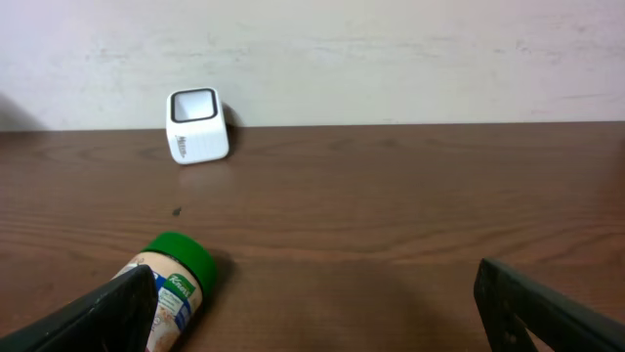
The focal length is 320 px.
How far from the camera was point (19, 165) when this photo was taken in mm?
521

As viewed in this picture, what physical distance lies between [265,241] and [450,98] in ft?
1.384

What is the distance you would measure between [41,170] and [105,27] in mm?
261

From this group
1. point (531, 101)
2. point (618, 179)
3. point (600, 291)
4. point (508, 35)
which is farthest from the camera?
point (531, 101)

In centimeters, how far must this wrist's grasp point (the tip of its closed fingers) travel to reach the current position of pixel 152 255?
18.9

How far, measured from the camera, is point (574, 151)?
479mm

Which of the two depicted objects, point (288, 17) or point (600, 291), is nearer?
point (600, 291)

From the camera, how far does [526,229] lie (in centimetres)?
33.9

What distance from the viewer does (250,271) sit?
30.8cm

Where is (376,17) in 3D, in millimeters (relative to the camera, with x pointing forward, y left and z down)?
(501, -106, -250)

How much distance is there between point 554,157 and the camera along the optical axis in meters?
0.462

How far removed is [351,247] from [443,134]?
12.70 inches

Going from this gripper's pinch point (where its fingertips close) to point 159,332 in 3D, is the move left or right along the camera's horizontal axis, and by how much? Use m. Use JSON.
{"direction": "left", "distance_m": 0.102}

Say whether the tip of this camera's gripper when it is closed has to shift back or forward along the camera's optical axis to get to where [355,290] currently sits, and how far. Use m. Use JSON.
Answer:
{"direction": "forward", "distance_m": 0.189}

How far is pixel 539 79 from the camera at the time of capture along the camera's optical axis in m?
0.532

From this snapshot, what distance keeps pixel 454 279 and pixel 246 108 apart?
1.490 feet

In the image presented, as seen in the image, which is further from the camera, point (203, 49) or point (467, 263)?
point (203, 49)

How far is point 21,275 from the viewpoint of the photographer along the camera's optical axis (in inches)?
12.48

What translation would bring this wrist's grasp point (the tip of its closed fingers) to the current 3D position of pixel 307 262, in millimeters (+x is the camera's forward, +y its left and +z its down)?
(220, 2, 52)

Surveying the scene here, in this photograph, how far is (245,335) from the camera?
0.827ft

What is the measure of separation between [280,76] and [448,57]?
0.937 ft

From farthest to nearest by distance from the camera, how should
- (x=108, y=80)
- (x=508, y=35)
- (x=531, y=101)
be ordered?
(x=108, y=80)
(x=531, y=101)
(x=508, y=35)

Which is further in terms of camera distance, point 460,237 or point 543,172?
point 543,172

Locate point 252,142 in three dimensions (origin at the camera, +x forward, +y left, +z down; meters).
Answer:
(0.556, 0.100, -0.057)

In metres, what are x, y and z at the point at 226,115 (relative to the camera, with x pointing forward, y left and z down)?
(0.607, 0.160, -0.113)

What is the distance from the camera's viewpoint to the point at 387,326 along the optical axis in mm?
253

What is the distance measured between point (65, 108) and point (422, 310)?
0.723 m
